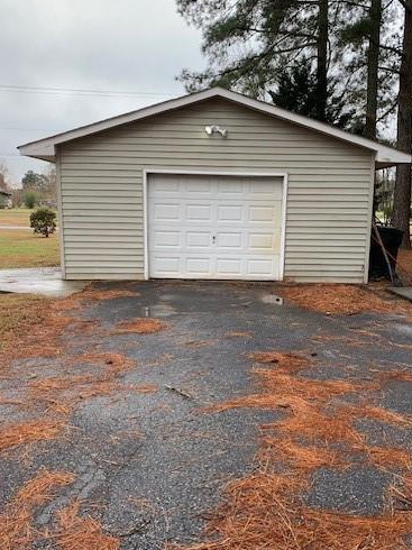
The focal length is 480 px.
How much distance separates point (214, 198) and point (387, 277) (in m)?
4.07

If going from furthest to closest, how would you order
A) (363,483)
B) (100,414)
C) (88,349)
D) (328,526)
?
1. (88,349)
2. (100,414)
3. (363,483)
4. (328,526)

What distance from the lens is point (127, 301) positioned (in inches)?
299

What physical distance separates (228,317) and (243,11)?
10.3m

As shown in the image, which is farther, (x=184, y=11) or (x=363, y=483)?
(x=184, y=11)

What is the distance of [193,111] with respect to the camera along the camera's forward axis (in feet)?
30.4

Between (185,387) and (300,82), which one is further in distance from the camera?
(300,82)

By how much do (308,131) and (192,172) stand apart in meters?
2.36

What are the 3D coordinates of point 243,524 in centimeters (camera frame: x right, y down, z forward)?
(16, 108, 200)

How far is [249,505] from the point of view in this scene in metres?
2.14

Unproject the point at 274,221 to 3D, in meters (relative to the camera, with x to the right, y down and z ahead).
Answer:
(1.37, -1.06, 9.59)

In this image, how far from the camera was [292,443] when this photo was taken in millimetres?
2747

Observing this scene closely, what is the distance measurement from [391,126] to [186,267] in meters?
11.4

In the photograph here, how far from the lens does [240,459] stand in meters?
2.56

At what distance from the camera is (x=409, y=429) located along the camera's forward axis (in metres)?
2.96

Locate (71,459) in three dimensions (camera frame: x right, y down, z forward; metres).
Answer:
(-0.74, 1.02, 2.59)

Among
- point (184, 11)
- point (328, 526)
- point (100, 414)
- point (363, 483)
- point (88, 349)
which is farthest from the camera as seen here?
point (184, 11)

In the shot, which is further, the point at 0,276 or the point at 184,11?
the point at 184,11

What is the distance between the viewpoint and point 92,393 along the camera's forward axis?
3.60 m

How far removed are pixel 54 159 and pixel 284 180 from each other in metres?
4.57

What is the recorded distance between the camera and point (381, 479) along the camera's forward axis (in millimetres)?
2361

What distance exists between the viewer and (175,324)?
5998mm

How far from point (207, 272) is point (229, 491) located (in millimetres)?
7586
